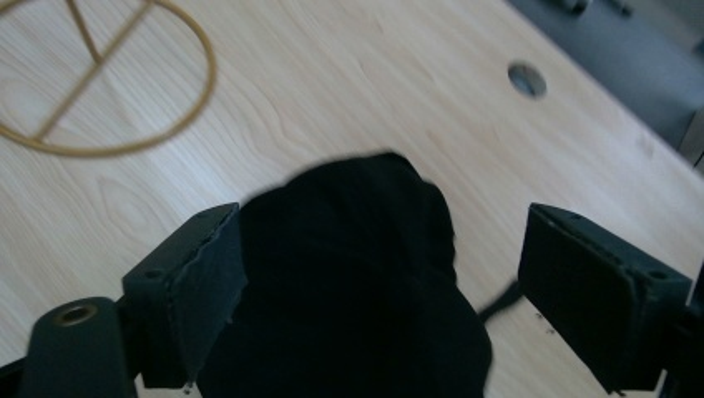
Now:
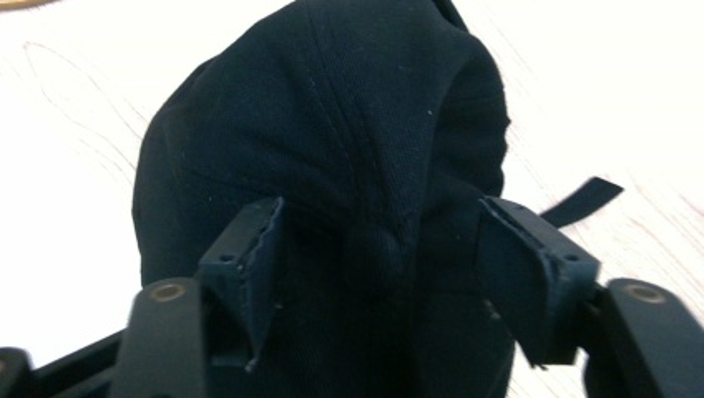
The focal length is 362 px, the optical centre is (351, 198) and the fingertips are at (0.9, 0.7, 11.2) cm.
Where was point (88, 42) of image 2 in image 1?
[151, 180]
